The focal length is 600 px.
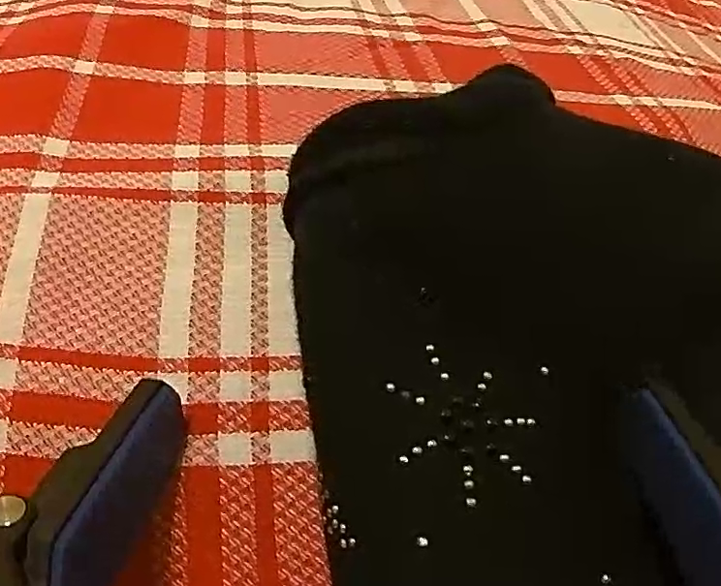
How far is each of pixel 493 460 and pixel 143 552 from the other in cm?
6.9

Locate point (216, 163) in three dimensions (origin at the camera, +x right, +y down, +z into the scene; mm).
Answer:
(-40, -35, 158)

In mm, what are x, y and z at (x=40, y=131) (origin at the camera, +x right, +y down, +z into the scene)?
(-94, -44, 152)

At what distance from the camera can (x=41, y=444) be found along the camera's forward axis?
0.105m

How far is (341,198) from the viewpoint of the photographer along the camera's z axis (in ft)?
0.480

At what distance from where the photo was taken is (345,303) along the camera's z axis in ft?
0.429

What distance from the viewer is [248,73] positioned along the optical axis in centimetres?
18.8

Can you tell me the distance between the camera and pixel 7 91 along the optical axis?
15.9cm

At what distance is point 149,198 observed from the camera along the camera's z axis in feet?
0.478

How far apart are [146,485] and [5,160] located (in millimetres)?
103

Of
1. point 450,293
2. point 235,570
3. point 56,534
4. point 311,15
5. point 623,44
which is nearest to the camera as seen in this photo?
point 56,534

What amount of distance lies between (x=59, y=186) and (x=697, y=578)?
6.43 inches

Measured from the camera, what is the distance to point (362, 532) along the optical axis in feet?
0.339

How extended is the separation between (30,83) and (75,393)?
0.365 ft

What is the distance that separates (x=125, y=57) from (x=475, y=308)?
14.2 cm

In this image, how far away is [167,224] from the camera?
0.142 meters

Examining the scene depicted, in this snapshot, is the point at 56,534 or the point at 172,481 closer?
the point at 56,534

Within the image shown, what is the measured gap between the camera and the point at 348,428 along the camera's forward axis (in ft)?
0.378

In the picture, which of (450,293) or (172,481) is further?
(450,293)

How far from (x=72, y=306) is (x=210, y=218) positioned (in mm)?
42

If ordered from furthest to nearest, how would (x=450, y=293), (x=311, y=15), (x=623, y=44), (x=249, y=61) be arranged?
(x=623, y=44)
(x=311, y=15)
(x=249, y=61)
(x=450, y=293)

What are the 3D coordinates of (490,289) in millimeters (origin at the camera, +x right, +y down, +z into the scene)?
(30, -1, 136)
